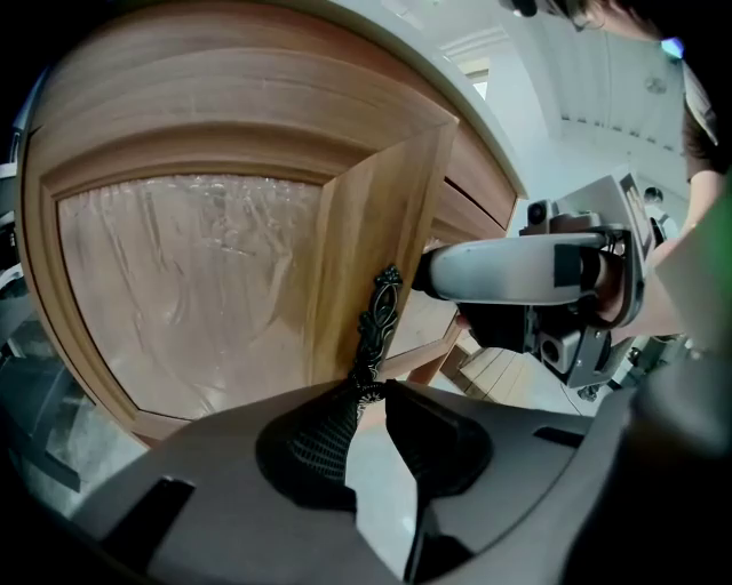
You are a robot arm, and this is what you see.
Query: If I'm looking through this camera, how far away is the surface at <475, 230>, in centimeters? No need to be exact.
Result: 21 centimeters
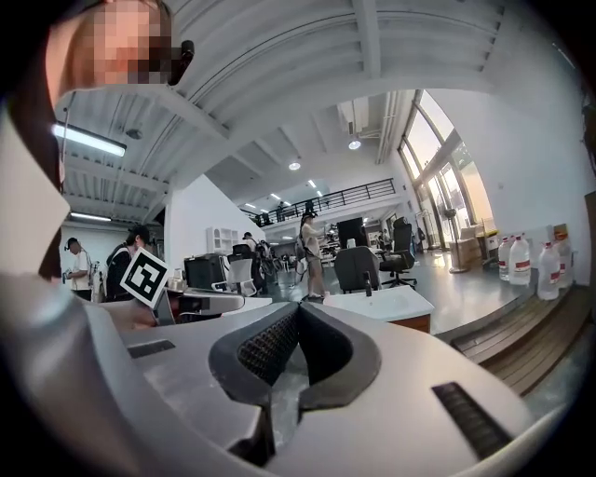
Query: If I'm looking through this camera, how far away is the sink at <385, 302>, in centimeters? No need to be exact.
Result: 76 centimeters
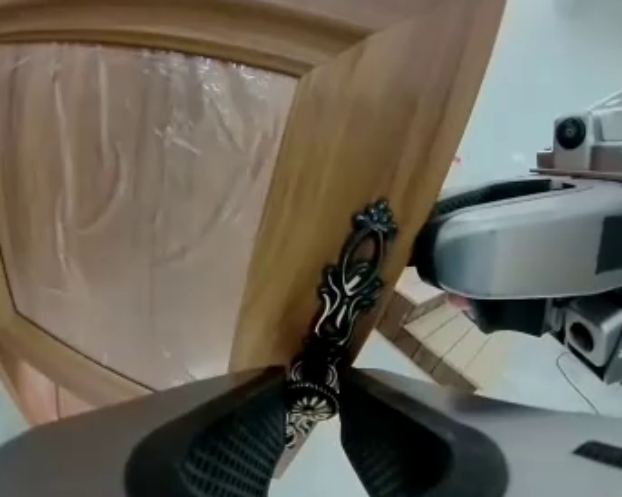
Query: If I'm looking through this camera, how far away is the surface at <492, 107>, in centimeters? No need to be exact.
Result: 221 centimeters
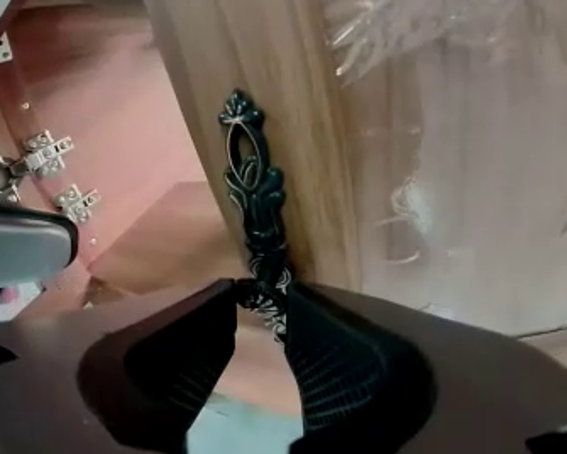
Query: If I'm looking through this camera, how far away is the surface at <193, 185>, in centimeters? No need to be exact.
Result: 43 centimeters
